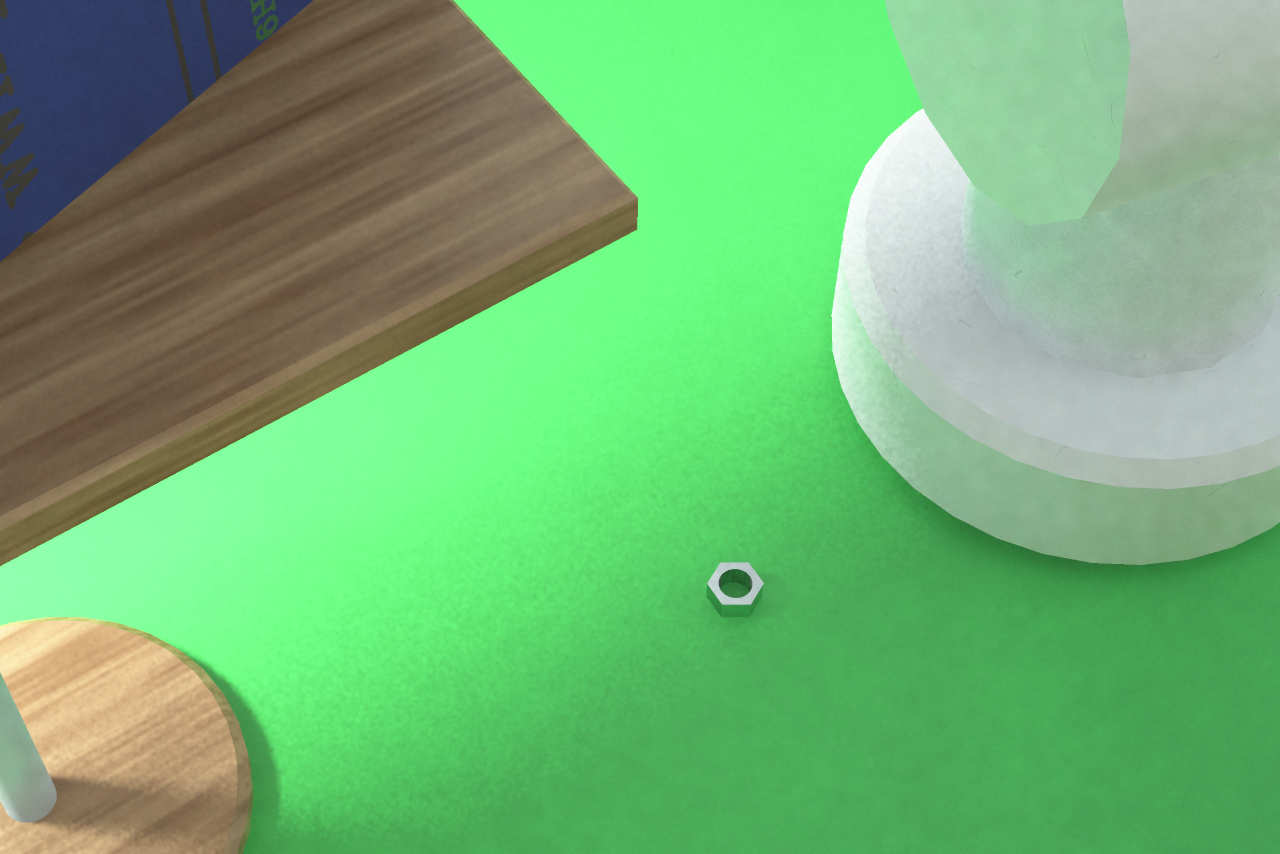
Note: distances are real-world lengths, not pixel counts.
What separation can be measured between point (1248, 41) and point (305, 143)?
0.473ft

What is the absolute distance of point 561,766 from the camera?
39.4 centimetres

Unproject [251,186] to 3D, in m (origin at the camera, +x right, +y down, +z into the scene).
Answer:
(-0.048, -0.029, 0.258)

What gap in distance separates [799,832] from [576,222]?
0.553 ft

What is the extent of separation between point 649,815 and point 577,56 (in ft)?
0.647

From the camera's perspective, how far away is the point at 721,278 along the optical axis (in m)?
0.464

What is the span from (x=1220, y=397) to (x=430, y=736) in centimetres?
16.4

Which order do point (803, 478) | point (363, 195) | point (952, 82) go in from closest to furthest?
point (363, 195) < point (952, 82) < point (803, 478)

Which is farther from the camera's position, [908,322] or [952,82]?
[908,322]

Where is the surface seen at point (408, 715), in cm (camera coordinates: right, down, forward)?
(-4.4, 5.5, 40.0)

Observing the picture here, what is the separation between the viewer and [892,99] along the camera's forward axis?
496 millimetres

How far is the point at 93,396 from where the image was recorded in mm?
240

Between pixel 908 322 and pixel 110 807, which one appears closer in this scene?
pixel 110 807

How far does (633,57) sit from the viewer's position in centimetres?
50.3

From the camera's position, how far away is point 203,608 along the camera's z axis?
1.355 ft

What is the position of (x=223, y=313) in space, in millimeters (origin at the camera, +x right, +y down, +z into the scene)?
(-49, -13, 247)

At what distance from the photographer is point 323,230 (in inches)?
10.02

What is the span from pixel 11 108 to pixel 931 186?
0.236 m

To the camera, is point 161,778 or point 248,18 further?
point 161,778

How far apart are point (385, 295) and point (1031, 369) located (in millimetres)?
190

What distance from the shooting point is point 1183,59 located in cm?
31.2

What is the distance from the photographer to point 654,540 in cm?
42.4

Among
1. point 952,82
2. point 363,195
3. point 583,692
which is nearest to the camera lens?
point 363,195
